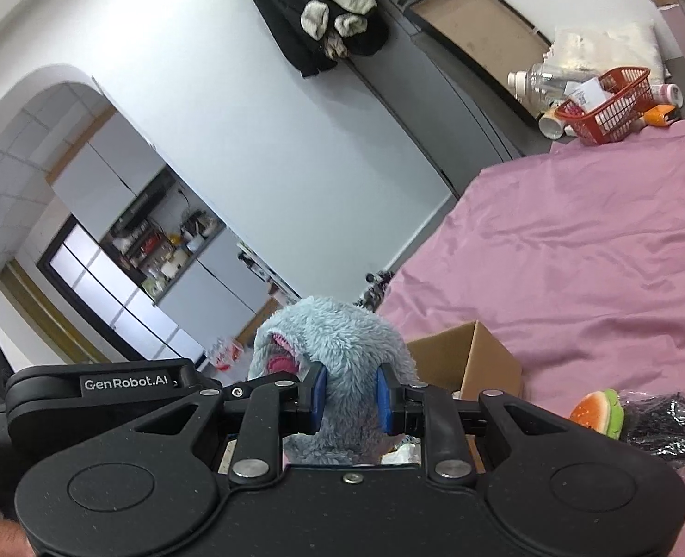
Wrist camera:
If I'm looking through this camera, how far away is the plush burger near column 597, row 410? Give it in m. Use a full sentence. Judging by eye, the plush burger near column 597, row 410 is 0.18 meters from the camera.
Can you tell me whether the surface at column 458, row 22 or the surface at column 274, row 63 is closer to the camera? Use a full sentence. Comparing how far the surface at column 458, row 22 and the surface at column 274, row 63 are from the camera, the nearer is the surface at column 458, row 22.
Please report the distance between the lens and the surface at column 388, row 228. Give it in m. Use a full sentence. The distance between the lens and the surface at column 388, row 228 is 1.63 meters.
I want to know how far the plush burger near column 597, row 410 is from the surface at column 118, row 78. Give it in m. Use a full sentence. The actual distance between the plush burger near column 597, row 410 and the surface at column 118, row 78 is close to 1.78 meters.
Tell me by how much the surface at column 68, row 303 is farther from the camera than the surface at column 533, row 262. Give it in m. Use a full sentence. The additional distance from the camera to the surface at column 68, row 303, beyond the surface at column 533, row 262, is 2.04 meters.
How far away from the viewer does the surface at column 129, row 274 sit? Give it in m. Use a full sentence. From the viewpoint of this photo, the surface at column 129, row 274 is 2.64 meters away.
